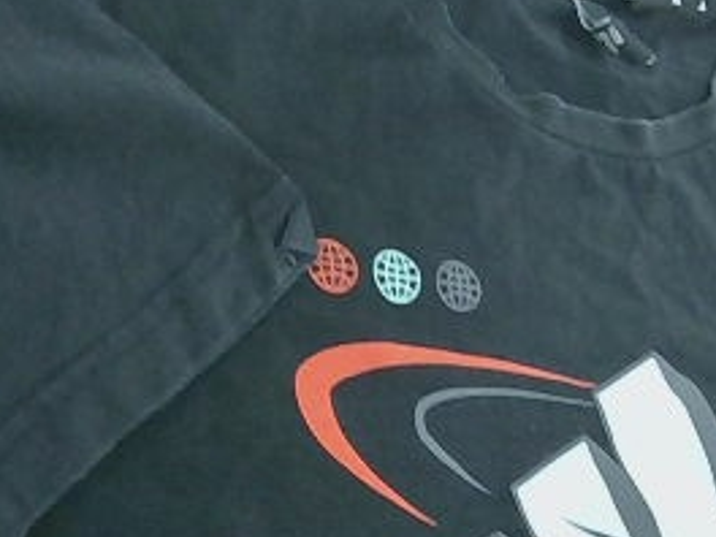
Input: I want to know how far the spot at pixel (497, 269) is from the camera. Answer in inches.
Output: 16.7 in
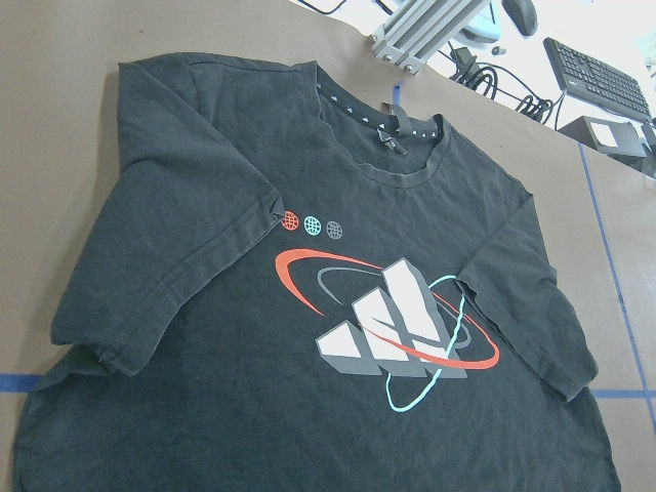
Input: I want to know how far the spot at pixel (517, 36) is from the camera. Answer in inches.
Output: 41.4 in
